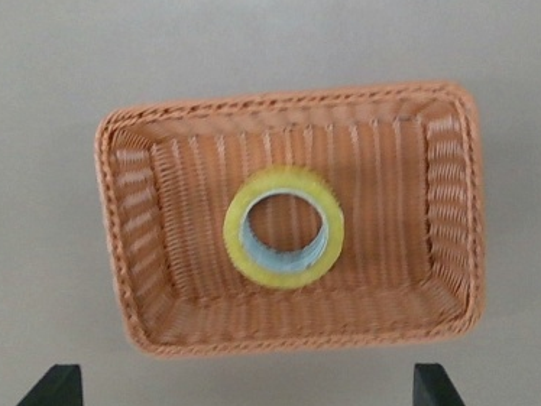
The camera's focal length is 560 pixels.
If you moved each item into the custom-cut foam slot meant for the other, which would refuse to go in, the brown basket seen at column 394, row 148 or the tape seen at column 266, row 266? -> the brown basket
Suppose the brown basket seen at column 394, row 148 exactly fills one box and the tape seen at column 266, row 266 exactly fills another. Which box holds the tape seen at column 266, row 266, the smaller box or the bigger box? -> the smaller box
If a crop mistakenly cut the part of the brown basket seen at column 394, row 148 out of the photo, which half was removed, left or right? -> right
